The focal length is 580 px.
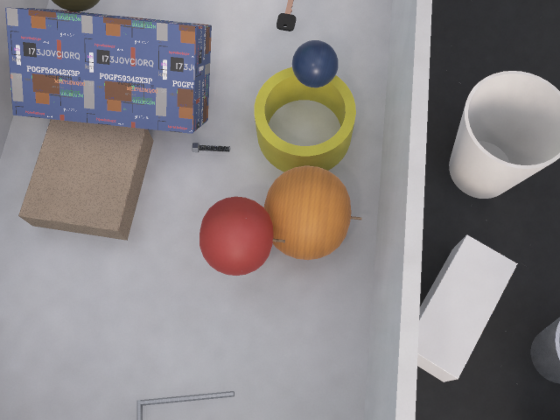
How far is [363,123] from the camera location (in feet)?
1.94

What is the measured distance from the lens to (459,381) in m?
0.51

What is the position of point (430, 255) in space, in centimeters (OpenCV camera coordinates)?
(14.4, 4.3, 54.6)

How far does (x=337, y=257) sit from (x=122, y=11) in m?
0.36

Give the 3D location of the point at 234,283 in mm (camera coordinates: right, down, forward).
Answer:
(-42, 68, 539)

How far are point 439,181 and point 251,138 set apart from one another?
0.19 metres

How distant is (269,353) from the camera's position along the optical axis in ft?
1.70

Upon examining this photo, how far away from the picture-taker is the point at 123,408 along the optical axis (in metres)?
0.51

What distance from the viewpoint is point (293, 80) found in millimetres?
562

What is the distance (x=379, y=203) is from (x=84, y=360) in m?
0.30

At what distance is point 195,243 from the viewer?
55.3 cm

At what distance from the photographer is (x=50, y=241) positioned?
557 millimetres

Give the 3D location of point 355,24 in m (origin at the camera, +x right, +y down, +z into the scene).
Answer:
(0.083, -0.204, 0.630)

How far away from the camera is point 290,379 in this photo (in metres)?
0.51

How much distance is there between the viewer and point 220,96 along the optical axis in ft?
1.98

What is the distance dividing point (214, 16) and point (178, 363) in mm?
369
